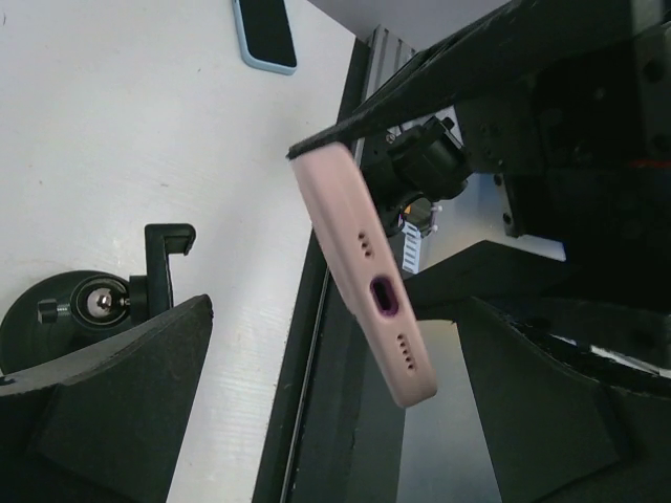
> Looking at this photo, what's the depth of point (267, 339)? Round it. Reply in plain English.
Point (267, 339) sits about 42 centimeters away.
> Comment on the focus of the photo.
The pink phone and table are fairly sharp, while the dark gripper parts at the right edge are blurry.
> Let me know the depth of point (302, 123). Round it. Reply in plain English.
The depth is 53 centimeters.
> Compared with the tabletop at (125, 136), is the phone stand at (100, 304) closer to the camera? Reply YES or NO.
YES
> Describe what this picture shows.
A gripper with dark fingers holds a phone in a pink case above the edge of a white table, with a black stand-like object and another phone in a light blue case on the tabletop.
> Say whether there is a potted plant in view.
No, there is no potted plant in view.
